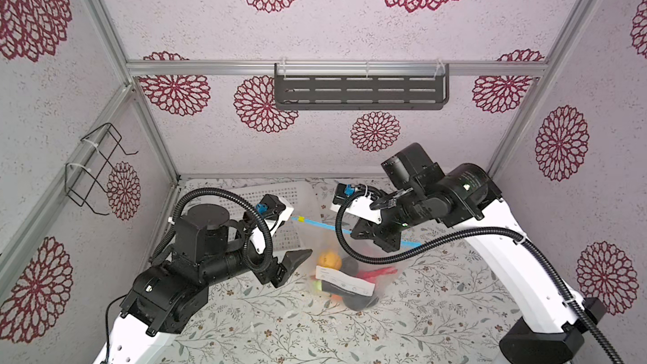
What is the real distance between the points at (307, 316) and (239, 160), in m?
0.62
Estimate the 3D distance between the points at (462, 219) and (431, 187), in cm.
5.9
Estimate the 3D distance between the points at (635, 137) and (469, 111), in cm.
44.4
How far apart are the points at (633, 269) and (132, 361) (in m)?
0.96
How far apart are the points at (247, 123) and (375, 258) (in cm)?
79.1
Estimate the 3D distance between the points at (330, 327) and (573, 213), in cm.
71.6
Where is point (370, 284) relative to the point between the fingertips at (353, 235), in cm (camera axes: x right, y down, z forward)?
4.4, 11.3, 6.5
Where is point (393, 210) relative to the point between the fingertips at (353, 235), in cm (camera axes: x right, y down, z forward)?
5.5, -5.1, -11.7
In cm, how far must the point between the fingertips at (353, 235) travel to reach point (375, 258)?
19.7
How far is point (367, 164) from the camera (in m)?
1.26
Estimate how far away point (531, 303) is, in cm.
43.8
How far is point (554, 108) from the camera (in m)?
0.95
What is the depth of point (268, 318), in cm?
89.6
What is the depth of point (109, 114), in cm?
87.1
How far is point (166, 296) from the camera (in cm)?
42.0
